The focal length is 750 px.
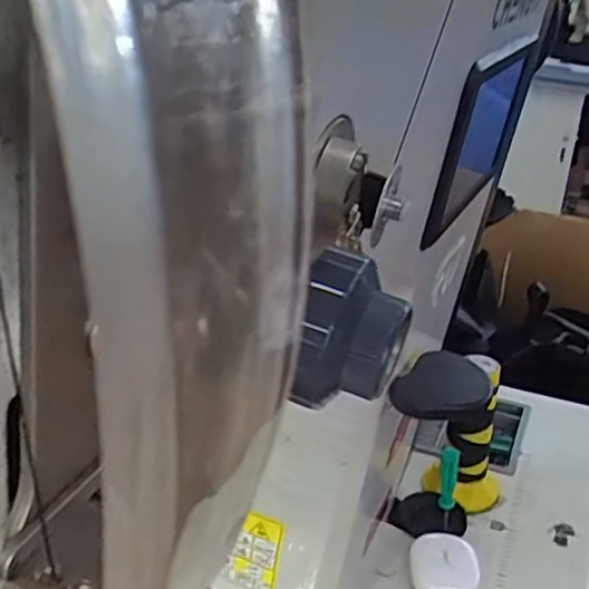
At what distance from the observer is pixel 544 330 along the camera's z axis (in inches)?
46.22

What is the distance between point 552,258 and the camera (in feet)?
4.567

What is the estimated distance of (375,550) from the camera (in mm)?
551

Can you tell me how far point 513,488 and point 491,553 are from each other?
0.297ft

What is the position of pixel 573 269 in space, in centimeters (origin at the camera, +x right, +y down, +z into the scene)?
(53.5, -4.8, 142.1)

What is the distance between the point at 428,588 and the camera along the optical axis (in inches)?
19.81

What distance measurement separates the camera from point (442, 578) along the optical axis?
50.2 centimetres

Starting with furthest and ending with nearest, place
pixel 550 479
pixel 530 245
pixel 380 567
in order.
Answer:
pixel 530 245, pixel 550 479, pixel 380 567

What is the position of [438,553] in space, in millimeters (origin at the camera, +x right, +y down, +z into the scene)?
(102, 183, 522)

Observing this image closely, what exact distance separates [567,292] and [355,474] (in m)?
1.189

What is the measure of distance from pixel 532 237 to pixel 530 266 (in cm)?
7.6

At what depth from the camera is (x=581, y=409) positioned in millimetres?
722

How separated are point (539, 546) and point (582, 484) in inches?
3.59

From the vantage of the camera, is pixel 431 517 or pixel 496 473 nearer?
pixel 431 517

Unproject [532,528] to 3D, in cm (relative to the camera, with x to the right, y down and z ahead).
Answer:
(18.5, 18.1, 57.4)

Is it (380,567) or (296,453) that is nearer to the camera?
(296,453)

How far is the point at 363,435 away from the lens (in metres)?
0.386

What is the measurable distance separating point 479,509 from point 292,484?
0.246 metres

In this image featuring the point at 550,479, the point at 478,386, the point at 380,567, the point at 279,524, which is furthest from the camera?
the point at 550,479

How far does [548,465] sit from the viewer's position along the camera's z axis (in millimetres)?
646

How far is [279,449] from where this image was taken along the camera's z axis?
39.7cm

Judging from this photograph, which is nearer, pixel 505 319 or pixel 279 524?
pixel 279 524
